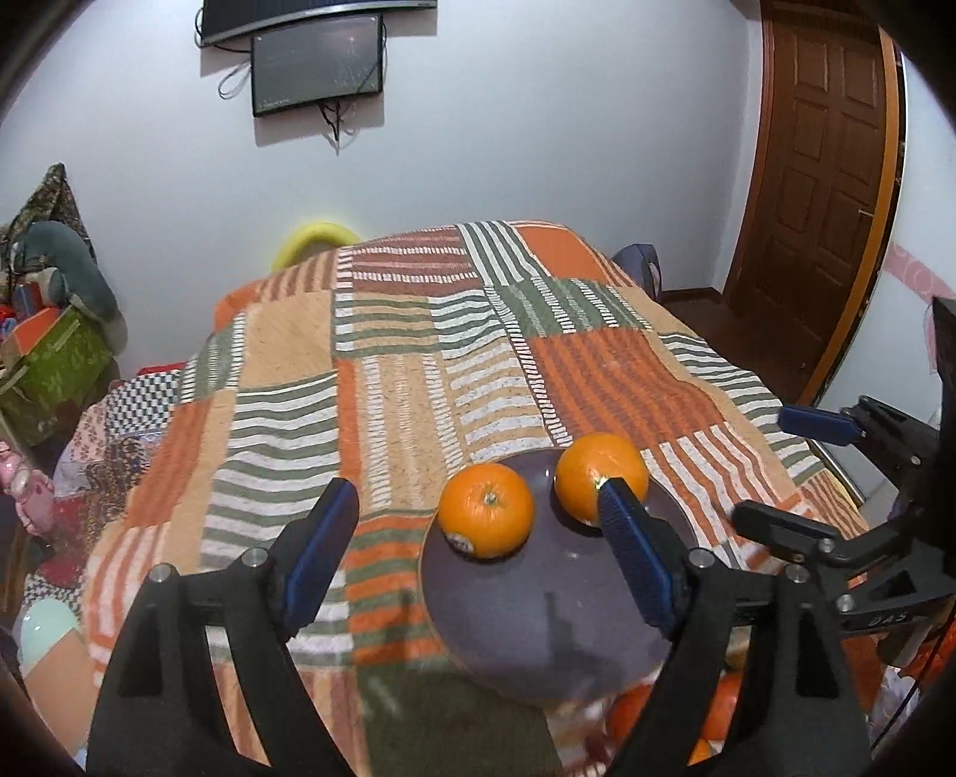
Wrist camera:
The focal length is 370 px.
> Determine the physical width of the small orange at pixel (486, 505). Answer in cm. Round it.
6 cm
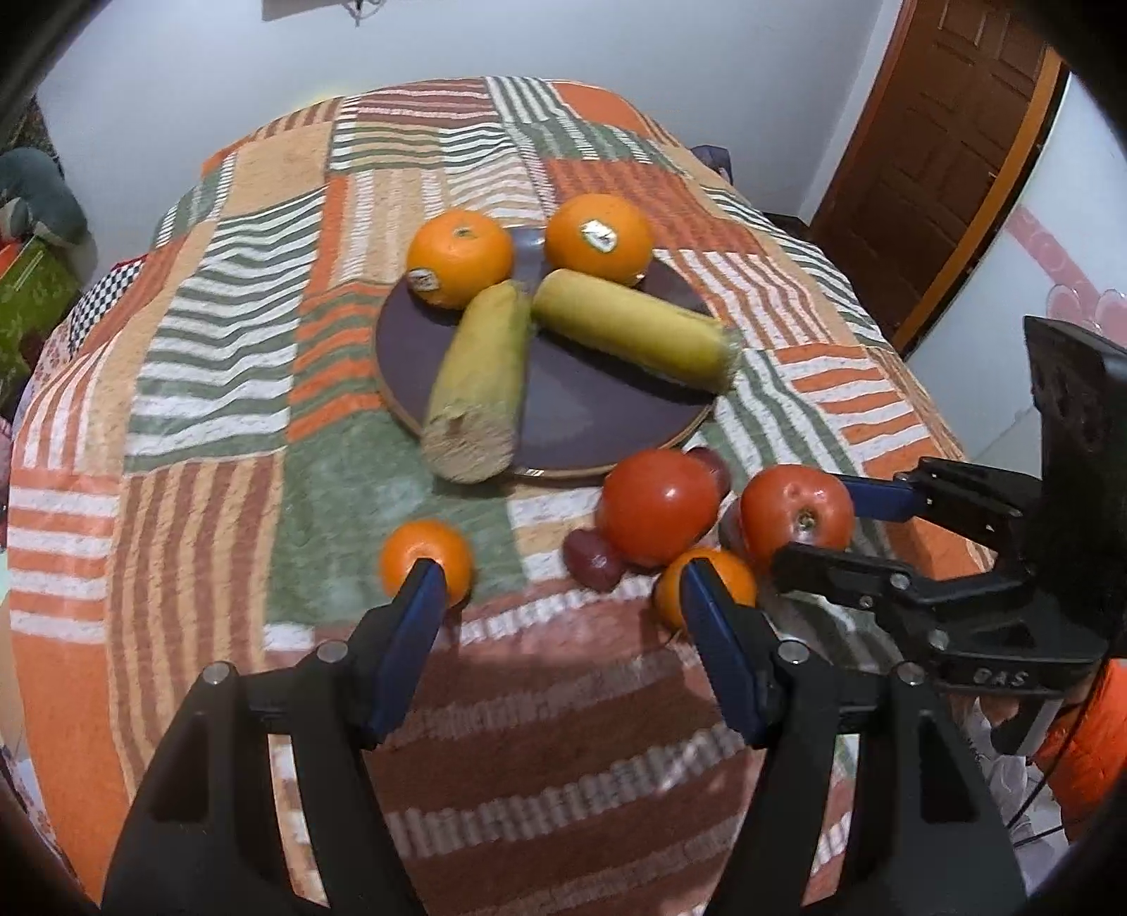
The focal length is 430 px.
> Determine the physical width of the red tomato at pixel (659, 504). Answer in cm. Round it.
5 cm
